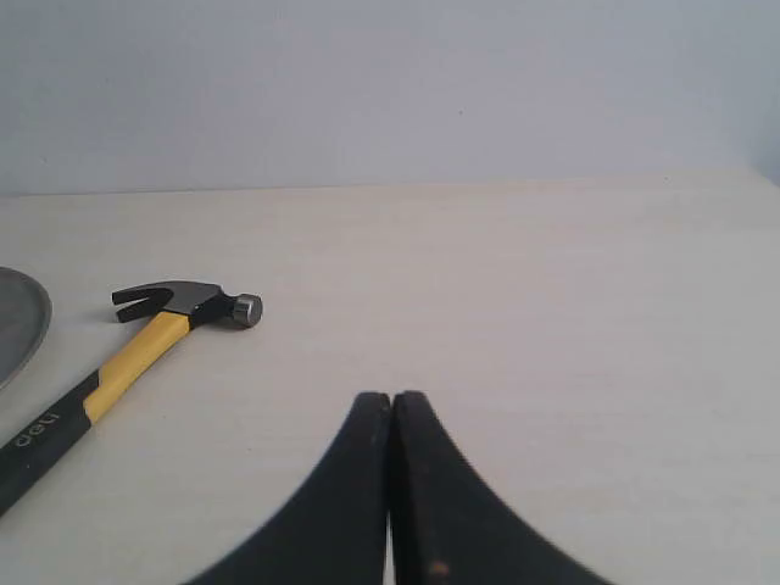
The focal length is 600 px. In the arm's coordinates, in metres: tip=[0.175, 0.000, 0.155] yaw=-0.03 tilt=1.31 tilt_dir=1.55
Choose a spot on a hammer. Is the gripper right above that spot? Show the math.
Hammer: pixel (183, 305)
Going straight down, the gripper lands: below the image
Offset right in the image ≈ -0.157 m
Offset up in the image ≈ 0.273 m
Image right, in the arm's axes = (cos(yaw), sin(yaw)) = (cos(-0.03), sin(-0.03)) = (1.000, -0.030)
Image up, in the arm's axes = (-sin(yaw), cos(yaw)) = (0.030, 1.000)
Move = offset right × image right + offset up × image up = -0.157 × (1.000, -0.030) + 0.273 × (0.030, 1.000) = (-0.149, 0.278) m
New position = tip + move = (0.175, 0.000) + (-0.149, 0.278) = (0.026, 0.278) m
Length of the move = √((-0.149)² + 0.278²) = 0.315 m
Lined up (within 0.02 m)? 0.315 ≥ 0.02, so no
